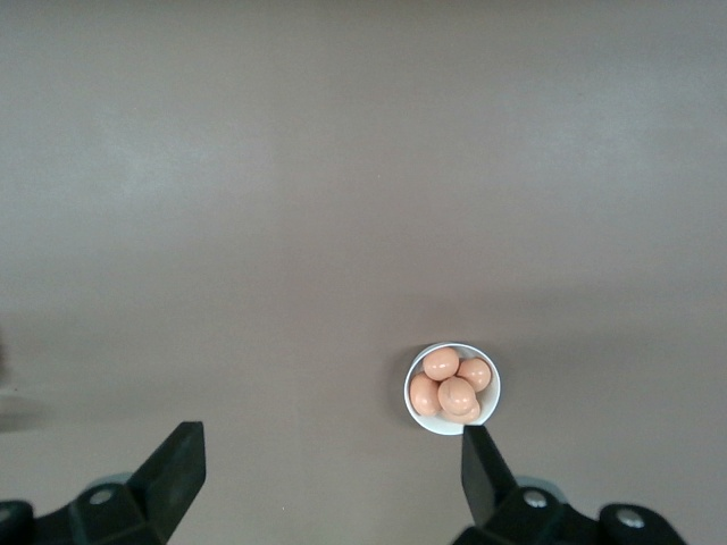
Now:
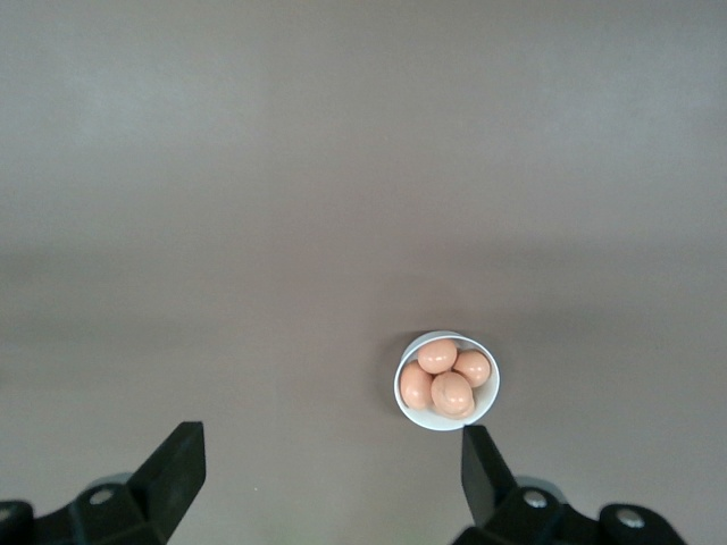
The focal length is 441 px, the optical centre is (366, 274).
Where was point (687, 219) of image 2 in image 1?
[655, 225]
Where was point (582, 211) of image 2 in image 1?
[559, 225]
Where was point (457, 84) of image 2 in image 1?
[436, 126]
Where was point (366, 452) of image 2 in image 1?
[384, 463]
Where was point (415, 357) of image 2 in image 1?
[421, 367]
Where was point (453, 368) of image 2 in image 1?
[457, 374]
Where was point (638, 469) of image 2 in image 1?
[647, 465]
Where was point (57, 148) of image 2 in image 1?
[102, 206]
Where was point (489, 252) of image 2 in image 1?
[479, 268]
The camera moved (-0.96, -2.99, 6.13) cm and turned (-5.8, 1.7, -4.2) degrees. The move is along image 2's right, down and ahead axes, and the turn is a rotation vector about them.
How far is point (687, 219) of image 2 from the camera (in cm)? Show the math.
In image 1: (655, 225)
Lens distortion: small
Corrected for the turn = (655, 225) rotated by (5.8, -1.7, 4.2) degrees = (645, 201)
Parallax in x = 645 - 687 = -42 px
Pixels from centre = 645 - 366 = 279 px
Depth = (focal length * move right - pixels from centre * move ahead) / parallax = (441 * (-0.96) - 279 * 6.13) / (-42) = (-423.36 - 1710.27) / (-42) = -2133.63 / (-42) = 50.8 cm
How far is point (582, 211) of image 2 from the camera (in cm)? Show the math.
In image 1: (559, 225)
Lens distortion: small
Corrected for the turn = (559, 225) rotated by (5.8, -1.7, 4.2) degrees = (551, 194)
Parallax in x = 551 - 582 = -31 px
Pixels from centre = 551 - 366 = 185 px
Depth = (focal length * move right - pixels from centre * move ahead) / parallax = (441 * (-0.96) - 185 * 6.13) / (-31) = (-423.36 - 1134.05) / (-31) = -1557.41 / (-31) = 50.2 cm
